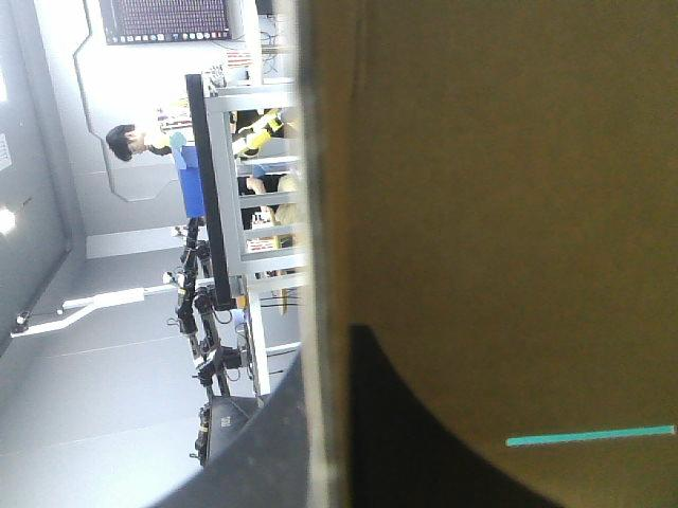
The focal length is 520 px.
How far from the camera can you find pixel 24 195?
448.3cm

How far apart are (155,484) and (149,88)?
147.05 inches

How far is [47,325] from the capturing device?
2267 millimetres

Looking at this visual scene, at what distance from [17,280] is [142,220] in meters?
1.283

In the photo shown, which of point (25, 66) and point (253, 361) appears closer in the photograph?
point (253, 361)

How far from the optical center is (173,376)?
130.51 inches

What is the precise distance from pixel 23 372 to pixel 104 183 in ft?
6.993

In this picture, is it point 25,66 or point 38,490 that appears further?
point 25,66

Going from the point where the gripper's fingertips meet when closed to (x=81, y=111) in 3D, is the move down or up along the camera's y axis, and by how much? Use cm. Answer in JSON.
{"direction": "up", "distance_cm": 112.1}

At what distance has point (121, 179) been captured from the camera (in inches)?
200.68

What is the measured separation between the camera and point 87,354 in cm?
358.6

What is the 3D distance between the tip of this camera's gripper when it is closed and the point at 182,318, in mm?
1932

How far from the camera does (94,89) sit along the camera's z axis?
4.950 m

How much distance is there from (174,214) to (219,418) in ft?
12.496

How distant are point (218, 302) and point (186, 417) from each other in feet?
4.839

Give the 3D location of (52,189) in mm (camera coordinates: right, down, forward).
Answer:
(-2637, -356, 4943)

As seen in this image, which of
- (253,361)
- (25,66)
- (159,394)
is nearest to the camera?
(253,361)

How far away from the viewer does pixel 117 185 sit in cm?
509.5

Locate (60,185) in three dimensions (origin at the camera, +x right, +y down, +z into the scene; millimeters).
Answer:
(-2579, -399, 4983)

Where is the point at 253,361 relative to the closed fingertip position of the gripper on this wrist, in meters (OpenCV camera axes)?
(-0.341, 0.531, 2.085)

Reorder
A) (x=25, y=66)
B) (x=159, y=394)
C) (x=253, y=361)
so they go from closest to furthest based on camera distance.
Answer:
(x=253, y=361) < (x=159, y=394) < (x=25, y=66)

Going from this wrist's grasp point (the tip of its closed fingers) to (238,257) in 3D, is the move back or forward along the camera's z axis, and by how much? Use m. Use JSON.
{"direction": "forward", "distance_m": 1.721}

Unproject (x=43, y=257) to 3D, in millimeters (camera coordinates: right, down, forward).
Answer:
(-2572, 264, 4681)

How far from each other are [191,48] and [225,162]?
3.841 metres

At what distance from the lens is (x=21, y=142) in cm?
452.8

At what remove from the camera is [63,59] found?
4.826m

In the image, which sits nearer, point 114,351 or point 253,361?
point 253,361
